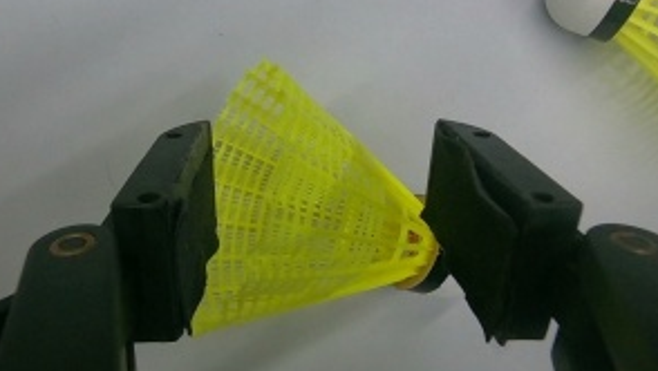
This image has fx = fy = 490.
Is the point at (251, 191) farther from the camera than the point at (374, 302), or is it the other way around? the point at (374, 302)
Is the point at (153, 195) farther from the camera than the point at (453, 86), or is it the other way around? the point at (453, 86)
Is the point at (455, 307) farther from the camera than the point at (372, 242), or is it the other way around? the point at (455, 307)
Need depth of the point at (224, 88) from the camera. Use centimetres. 14.7 cm
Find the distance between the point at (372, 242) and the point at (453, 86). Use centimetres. 7.0 cm
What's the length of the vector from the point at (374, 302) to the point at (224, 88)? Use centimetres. 8.1 cm
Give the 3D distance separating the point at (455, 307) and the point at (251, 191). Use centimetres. 7.6 cm
